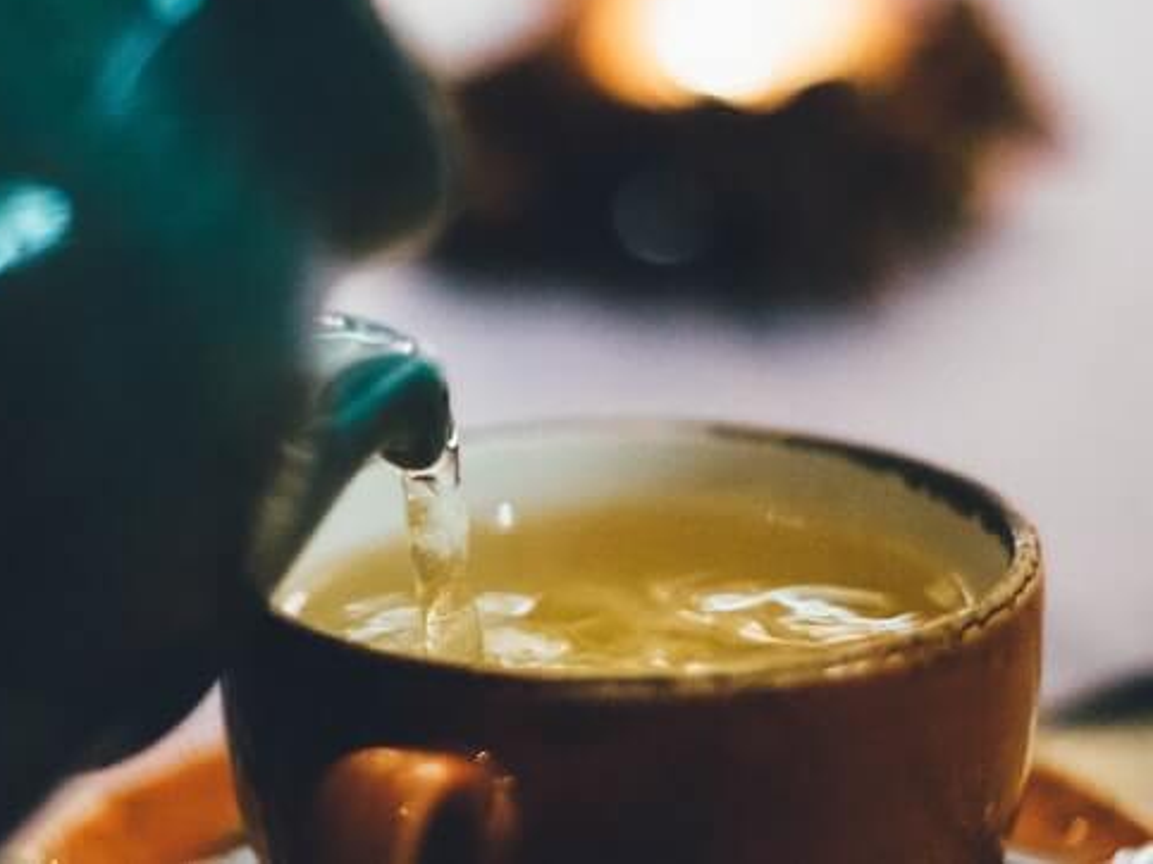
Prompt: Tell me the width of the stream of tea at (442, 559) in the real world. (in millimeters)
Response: 7 millimeters

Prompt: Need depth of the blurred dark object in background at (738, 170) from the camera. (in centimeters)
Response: 67.2 centimeters

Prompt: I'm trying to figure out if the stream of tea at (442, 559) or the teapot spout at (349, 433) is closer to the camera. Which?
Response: The teapot spout

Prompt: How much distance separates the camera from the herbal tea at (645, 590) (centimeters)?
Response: 38.1 centimeters

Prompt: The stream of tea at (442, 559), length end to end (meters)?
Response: 0.026 meters

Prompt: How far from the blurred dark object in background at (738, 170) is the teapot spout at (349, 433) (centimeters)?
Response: 37.6 centimeters

